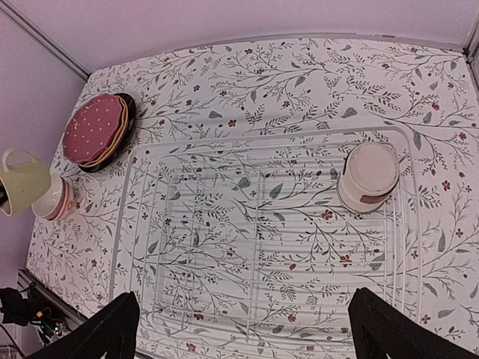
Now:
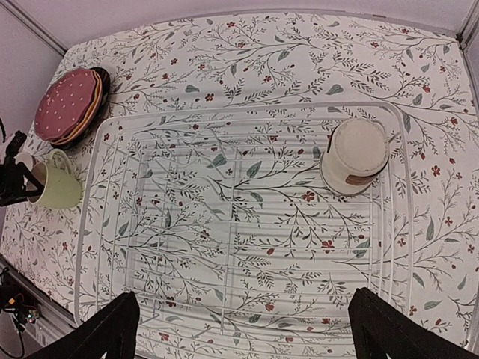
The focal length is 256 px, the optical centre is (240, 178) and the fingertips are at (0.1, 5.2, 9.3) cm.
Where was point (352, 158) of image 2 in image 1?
[364, 180]
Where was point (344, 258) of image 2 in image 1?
[361, 271]
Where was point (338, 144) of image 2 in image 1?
[352, 167]
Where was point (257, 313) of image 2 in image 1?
[280, 323]
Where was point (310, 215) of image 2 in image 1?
[329, 232]
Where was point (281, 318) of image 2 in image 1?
[303, 328]
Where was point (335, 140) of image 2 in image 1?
[350, 163]
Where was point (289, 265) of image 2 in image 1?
[310, 279]
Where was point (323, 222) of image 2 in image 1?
[341, 238]
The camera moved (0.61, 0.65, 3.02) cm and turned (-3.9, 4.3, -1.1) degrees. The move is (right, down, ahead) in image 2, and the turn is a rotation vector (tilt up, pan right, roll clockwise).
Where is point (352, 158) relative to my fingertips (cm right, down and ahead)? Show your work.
Same point in image 1: (364, 180)
Lens distortion: too large to triangulate
Estimated depth ≈ 24.0 cm
Right of the camera ≈ 11.2 cm
Down from the camera ≈ -2.0 cm
Offset = (right, down, depth) − fingertips = (11.2, -2.0, 24.0) − (0.1, 5.2, 9.3) = (11.1, -7.2, 14.7) cm
Would the fingertips close on that exact spot? no
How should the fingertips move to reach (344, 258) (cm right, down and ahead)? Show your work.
Same point in image 1: (361, 271)
Lens distortion: too large to triangulate
Estimated depth ≈ 31.6 cm
Right of the camera ≈ 14.2 cm
Down from the camera ≈ 10.9 cm
Offset = (right, down, depth) − fingertips = (14.2, 10.9, 31.6) − (0.1, 5.2, 9.3) = (14.1, 5.7, 22.3) cm
Would the fingertips close on that exact spot? no
